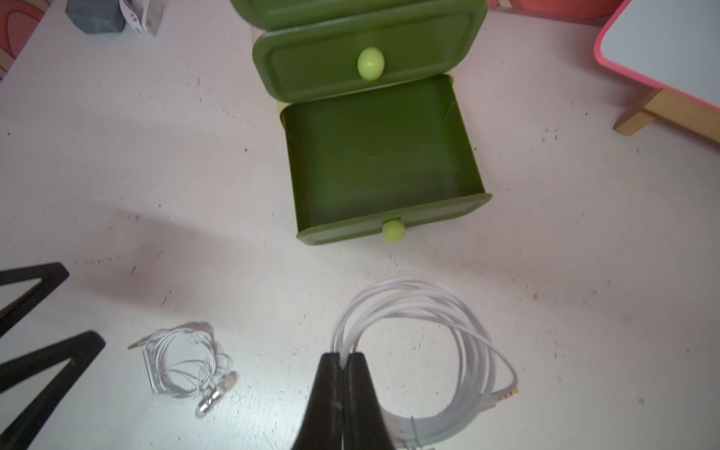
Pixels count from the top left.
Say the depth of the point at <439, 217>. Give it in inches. The depth is 11.1 in.
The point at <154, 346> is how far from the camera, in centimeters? Roughly 28.6 cm.
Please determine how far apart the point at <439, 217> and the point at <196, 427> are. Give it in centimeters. Close to 33.3 cm.
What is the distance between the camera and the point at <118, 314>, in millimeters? It's roughly 296 mm from the lens.
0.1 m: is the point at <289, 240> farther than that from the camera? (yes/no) Yes.
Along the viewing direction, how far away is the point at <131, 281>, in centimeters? 30.5 cm.
